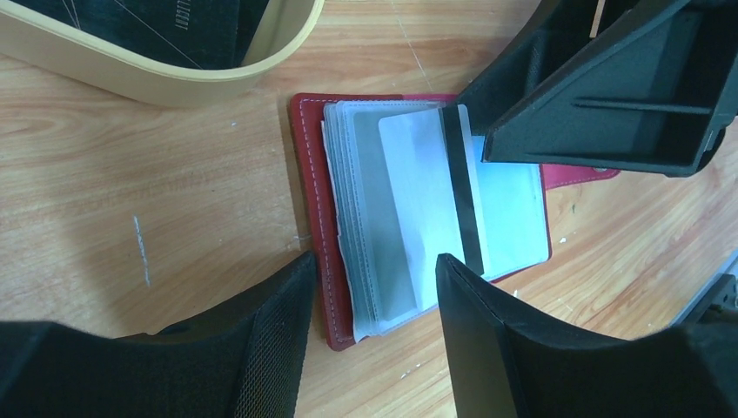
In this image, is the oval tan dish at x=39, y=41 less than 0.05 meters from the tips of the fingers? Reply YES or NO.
NO
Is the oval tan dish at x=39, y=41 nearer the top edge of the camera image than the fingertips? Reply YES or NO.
YES
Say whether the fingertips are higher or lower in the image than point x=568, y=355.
higher
